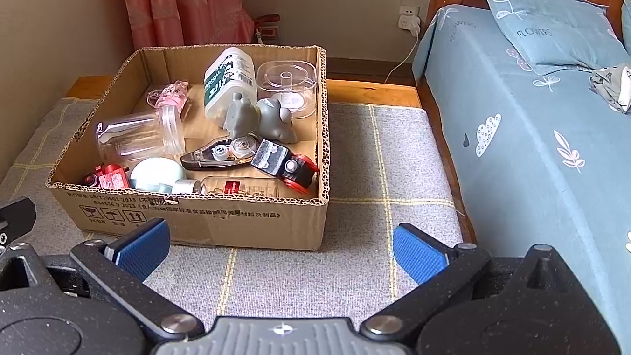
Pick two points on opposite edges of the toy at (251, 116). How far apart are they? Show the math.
True span: about 6.6 cm
Edge pixels: (226, 115), (291, 120)
Apparent span = sqrt((291 - 226)^2 + (120 - 115)^2) = 65 px
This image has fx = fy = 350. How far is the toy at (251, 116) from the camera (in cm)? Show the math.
Depth = focal length * true span / apparent span = 350 * 6.6 / 65 = 35.5 cm
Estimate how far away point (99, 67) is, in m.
0.622
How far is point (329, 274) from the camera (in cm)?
28.6
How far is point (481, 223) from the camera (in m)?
0.731
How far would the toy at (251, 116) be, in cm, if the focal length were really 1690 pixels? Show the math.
Depth = focal length * true span / apparent span = 1690 * 6.6 / 65 = 171.6 cm
